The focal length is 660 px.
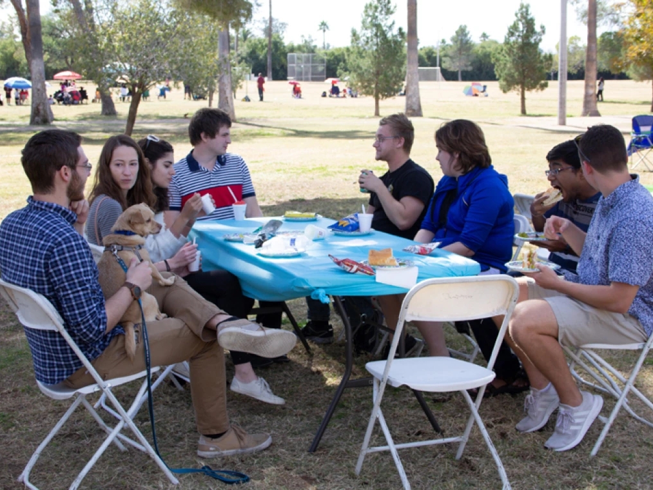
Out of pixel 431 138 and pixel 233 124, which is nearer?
pixel 431 138

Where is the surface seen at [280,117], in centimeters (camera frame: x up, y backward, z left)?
(618, -3192, 224)

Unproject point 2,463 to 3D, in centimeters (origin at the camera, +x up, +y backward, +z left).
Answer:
(-100, -301, 148)

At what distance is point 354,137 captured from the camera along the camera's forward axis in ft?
68.1

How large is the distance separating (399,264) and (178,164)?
2.36 metres

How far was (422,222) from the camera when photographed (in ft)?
13.7

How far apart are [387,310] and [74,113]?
33.7 m

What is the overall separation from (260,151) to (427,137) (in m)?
6.47

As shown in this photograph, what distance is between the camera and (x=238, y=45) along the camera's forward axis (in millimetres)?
70298

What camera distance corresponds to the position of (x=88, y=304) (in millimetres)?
2475

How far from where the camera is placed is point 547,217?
417 centimetres

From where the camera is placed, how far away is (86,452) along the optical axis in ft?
10.2

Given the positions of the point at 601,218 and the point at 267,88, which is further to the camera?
the point at 267,88

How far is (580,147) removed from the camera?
2.97 metres

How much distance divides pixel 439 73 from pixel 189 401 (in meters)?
72.3

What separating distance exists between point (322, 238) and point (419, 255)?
2.27 ft

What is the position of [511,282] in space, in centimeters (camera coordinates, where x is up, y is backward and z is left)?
(-15, -263, -74)

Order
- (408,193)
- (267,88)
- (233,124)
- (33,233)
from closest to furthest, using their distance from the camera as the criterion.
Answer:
(33,233) < (408,193) < (233,124) < (267,88)

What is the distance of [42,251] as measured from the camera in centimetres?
241

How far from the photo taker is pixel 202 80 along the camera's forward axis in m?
19.4

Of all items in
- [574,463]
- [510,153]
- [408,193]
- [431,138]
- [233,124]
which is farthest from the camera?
[233,124]

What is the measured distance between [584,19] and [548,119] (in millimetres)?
17675

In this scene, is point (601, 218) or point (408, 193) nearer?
point (601, 218)
